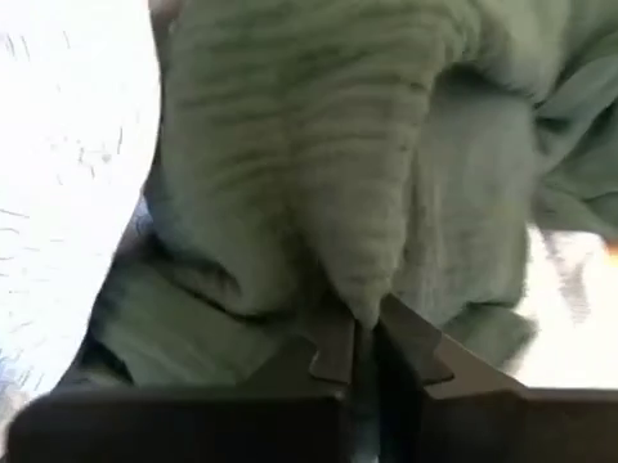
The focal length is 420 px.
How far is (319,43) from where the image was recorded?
10.2 centimetres

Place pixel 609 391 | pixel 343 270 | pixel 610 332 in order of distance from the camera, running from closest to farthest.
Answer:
pixel 609 391, pixel 343 270, pixel 610 332

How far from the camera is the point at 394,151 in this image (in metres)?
0.096

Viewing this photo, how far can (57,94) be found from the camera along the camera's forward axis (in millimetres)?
89

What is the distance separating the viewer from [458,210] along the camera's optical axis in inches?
5.28

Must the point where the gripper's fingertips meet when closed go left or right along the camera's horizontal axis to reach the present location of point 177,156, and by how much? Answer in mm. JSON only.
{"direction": "left", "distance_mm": 46}

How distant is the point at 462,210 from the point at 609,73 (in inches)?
3.81

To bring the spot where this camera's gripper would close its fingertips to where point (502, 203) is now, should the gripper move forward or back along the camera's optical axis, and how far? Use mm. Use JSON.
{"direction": "forward", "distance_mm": 36}

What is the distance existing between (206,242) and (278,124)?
0.035m

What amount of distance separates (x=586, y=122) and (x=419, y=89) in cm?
12.3

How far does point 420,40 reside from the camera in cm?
9.9

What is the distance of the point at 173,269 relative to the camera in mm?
116

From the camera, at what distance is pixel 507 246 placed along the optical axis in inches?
5.74

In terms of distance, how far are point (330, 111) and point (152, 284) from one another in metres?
0.066

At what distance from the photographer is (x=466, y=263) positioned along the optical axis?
0.134 m

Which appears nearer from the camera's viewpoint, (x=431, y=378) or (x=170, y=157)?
(x=431, y=378)

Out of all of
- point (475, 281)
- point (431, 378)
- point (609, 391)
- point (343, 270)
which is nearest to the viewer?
point (609, 391)

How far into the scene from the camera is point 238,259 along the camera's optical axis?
10.5cm

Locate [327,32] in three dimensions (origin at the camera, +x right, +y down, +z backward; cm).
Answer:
(0.5, -4.8, -10.1)

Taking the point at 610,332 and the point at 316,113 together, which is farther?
the point at 610,332

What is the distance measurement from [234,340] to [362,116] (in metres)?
0.063

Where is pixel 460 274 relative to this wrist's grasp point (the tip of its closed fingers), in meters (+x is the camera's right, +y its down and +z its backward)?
(0.036, -0.005, -0.024)

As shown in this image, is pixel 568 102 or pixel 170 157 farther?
pixel 568 102

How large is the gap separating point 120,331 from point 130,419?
3.33 inches

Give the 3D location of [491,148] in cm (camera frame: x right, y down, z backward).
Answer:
(6.3, -2.9, -14.4)

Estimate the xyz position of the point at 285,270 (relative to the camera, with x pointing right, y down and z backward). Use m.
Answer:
(-0.006, 0.010, -0.103)

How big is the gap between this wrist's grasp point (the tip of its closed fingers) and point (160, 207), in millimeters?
57
